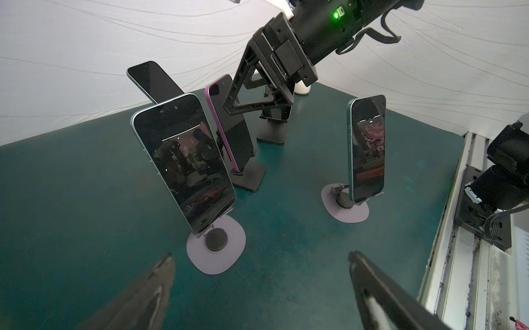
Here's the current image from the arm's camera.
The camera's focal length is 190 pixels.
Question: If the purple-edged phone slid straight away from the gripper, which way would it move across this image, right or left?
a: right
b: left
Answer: b: left

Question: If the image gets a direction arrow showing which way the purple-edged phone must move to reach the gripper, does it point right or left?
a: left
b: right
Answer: b: right

